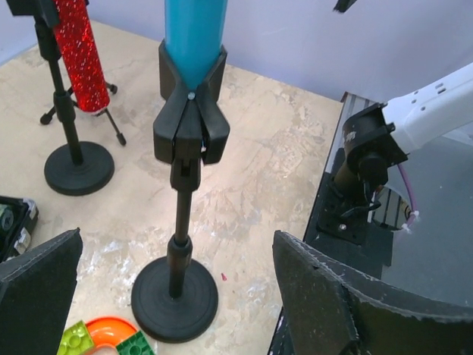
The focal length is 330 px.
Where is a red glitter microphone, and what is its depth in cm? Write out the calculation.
Location: (74, 35)
Edge pixels: (63, 59), (96, 50)
Apparent span = sqrt((96 - 63)^2 + (59 - 50)^2) = 34 px
Actual span: about 3.7 cm
Distance from the camera = focal length * actual span / apparent span = 330 * 3.7 / 34 = 35.9 cm
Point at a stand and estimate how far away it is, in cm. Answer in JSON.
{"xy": [174, 293], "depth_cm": 38.3}
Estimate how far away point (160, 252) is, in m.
0.45
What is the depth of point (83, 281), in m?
0.42
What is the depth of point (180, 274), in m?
0.34
